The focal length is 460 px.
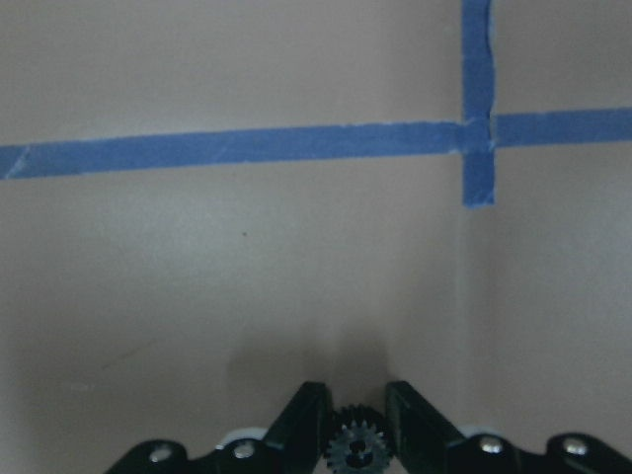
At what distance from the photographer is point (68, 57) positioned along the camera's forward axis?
0.440 ft

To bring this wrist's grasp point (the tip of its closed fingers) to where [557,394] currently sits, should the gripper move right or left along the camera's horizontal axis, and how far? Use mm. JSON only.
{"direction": "right", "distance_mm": 67}

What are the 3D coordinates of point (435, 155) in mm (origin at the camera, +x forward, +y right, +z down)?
(139, 36, -25)

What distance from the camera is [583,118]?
0.454 ft

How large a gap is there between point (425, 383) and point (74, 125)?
0.445 ft

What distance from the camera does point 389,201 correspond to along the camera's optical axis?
0.141 m

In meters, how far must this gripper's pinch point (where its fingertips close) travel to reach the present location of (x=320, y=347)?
0.028

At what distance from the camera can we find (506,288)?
14.6 centimetres

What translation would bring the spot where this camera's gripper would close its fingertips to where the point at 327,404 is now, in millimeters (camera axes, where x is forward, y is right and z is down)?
(-15, -10, -5)

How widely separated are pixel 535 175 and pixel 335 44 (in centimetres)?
7.2

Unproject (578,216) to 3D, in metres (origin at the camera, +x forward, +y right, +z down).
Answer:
(0.143, 0.081, -0.007)

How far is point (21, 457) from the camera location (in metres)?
0.152

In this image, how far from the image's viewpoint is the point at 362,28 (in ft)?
0.439

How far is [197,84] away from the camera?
0.136 meters

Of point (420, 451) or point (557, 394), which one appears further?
point (557, 394)

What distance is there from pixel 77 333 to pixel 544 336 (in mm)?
150

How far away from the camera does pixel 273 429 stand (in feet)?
0.381

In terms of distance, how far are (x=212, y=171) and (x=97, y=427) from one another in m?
0.093

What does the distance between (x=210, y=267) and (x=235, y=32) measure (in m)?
0.071

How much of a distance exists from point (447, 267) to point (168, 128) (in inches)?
3.77

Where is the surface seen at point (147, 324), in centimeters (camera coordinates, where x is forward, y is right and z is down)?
(14.6, -5.5, 2.7)

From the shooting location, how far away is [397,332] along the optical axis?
5.80 inches

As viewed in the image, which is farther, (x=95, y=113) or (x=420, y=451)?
(x=95, y=113)
